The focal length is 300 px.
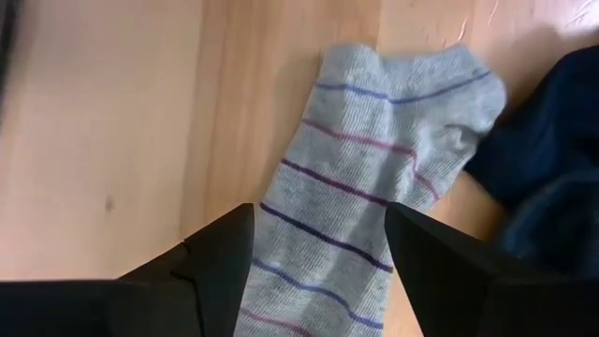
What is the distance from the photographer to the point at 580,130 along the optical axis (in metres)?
0.12

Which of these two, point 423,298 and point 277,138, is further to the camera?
point 277,138

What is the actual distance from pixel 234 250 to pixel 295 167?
0.05 meters

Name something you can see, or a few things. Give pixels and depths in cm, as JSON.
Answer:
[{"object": "striped grey sock", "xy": [360, 178], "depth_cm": 11.5}]

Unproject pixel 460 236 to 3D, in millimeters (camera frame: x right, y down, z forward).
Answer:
(41, 17, 77)

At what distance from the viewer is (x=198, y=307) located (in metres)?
0.06

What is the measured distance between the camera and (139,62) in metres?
0.11

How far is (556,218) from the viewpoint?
12.2cm

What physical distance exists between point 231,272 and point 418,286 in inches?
2.01

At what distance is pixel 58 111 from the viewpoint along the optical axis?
0.358 ft

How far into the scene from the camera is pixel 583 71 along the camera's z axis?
0.12 metres

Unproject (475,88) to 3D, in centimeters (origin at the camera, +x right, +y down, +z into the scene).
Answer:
(7.2, -3.2, 12.4)

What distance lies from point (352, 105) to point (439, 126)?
0.04 metres

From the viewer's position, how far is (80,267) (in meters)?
0.11

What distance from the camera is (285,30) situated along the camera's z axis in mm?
124

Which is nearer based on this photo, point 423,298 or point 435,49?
point 423,298

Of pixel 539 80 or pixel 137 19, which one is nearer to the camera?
pixel 137 19

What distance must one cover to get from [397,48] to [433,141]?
0.146 ft
